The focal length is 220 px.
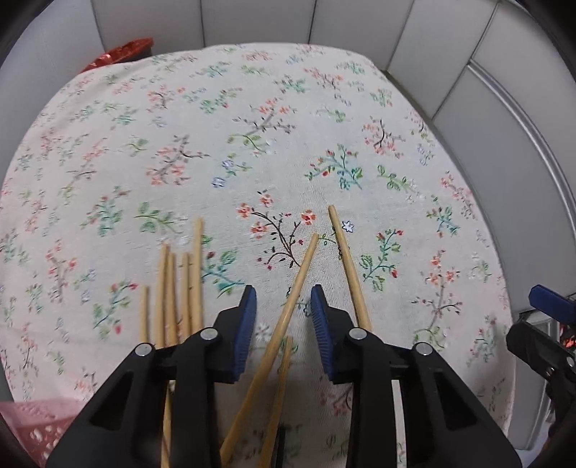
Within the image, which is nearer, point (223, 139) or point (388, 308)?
point (388, 308)

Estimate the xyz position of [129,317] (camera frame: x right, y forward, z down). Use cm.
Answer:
(-10.4, 11.6, 5.4)

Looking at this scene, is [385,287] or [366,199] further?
[366,199]

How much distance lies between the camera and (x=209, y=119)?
7.10 inches

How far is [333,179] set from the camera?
0.547 feet

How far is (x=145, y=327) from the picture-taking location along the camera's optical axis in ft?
0.37

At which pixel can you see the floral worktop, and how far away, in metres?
(252, 144), 0.172 metres

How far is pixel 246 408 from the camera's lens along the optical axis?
104mm

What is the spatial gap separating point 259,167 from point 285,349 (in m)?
0.13

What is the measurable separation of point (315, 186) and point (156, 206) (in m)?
0.12

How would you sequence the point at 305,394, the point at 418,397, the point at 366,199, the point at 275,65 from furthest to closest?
the point at 275,65, the point at 366,199, the point at 305,394, the point at 418,397

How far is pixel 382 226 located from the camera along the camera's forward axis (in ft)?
0.51

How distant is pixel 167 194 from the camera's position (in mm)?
150

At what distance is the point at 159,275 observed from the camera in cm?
12.7

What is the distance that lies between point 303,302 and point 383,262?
0.210ft

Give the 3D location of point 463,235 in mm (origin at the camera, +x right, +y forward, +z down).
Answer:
(171, 160, -2)

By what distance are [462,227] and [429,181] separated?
0.06 meters

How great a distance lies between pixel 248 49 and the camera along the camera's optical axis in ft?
0.79
